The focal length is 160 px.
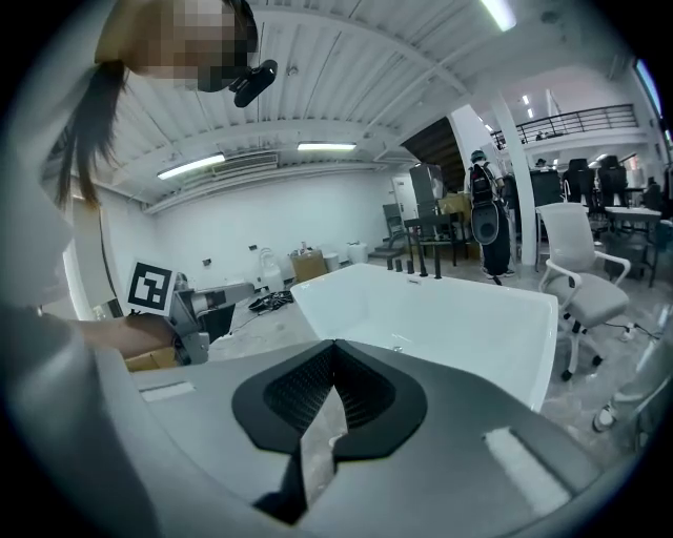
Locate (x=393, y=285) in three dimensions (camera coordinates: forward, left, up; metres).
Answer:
(1.059, -0.392, -0.141)

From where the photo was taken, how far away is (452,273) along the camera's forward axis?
2039 millimetres

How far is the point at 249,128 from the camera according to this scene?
1710mm

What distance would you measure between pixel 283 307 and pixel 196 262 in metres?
2.475

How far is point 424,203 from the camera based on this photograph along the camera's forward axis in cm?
298.3

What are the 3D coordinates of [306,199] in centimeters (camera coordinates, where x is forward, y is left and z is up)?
(370.5, 73.9, 160.8)

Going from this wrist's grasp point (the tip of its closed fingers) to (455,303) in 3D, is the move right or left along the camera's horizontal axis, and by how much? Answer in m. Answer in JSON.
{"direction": "right", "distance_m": 0.605}

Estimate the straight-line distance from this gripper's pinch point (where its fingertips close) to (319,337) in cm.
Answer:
51.6

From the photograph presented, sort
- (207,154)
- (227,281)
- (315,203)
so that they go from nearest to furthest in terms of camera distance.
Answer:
1. (207,154)
2. (227,281)
3. (315,203)

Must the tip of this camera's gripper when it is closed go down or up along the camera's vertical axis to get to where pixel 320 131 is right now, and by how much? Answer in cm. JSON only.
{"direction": "up", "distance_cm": 249.0}

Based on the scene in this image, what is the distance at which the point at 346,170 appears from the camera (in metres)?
3.909

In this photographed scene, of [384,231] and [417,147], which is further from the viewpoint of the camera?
[384,231]

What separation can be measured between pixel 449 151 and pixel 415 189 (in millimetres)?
1279

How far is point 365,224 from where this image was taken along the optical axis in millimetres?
4332

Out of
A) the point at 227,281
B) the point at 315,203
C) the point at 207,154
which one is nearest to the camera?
the point at 207,154

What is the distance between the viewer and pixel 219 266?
3.099 metres

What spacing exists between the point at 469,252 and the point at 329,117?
3.314m

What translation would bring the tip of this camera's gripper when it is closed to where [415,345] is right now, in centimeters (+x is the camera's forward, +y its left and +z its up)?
(82.0, -52.8, -47.7)

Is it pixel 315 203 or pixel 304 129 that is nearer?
pixel 304 129

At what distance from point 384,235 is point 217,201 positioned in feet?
14.555

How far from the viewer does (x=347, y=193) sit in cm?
407.3

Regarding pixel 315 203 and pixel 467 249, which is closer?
pixel 467 249

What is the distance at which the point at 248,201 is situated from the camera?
10.566 ft

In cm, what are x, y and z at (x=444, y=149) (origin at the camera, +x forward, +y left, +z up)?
(273.6, -242.3, 260.2)

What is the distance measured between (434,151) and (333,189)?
265.5cm

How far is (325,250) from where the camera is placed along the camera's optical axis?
398.5cm

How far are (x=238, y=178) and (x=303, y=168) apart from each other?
4.567ft
